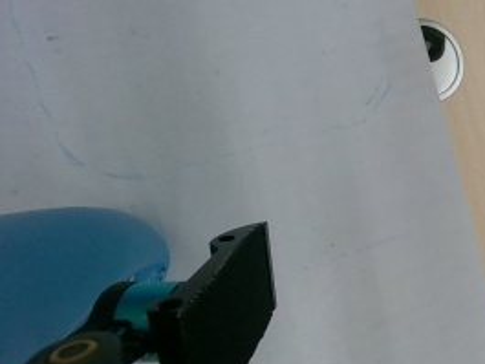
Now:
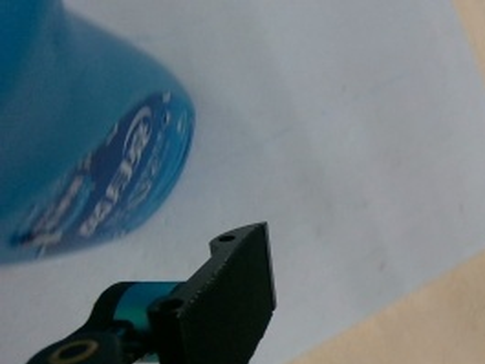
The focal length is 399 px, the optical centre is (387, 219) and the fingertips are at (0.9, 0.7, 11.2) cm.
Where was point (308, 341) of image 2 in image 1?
out of view
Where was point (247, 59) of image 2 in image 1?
[238, 208]
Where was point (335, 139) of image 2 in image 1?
[315, 296]
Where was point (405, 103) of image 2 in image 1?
[394, 264]
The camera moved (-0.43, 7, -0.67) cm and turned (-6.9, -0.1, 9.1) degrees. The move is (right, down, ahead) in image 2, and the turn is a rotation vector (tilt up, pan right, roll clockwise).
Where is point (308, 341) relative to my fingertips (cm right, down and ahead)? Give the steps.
In image 1: out of view, so can't triangulate
Estimated depth ≈ 24.3 cm
Right of the camera = (x − centre x) × depth / focal length = (308 − 387) × 24.3 / 399 = -4.8 cm
Down from the camera = (y − centre y) × depth / focal length = (341 − 219) × 24.3 / 399 = 7.4 cm
Offset = (right, down, depth) − fingertips = (-4.8, 7.4, 24.3) − (0.9, 0.7, 11.2) = (-5.7, 6.7, 13.1) cm
Between the fingers? no
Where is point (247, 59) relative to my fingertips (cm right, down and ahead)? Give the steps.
In image 1: (238, 208)
Lens distortion: small
Without the rotation = (238, 208) rotated by (6.9, 0.1, -9.1) degrees = (234, 184)
Parallax in y = 184 − 59 = 125 px
Pixels from centre = 184 − 219 = -35 px
Depth = (focal length × move down − pixels from centre × move ahead) / parallax = (399 × 7 − (-35) × (-0.67)) / 125 = (2793 − 23.45) / 125 = 2769.55 / 125 = 22.2 cm
Right of the camera = (x − centre x) × depth / focal length = (247 − 387) × 22.2 / 399 = -7.8 cm
Down from the camera = (y − centre y) × depth / focal length = (59 − 219) × 22.2 / 399 = -8.9 cm
Offset = (right, down, depth) − fingertips = (-7.8, -8.9, 22.2) − (0.9, 0.7, 11.2) = (-8.7, -9.6, 11.0) cm
Between the fingers? no
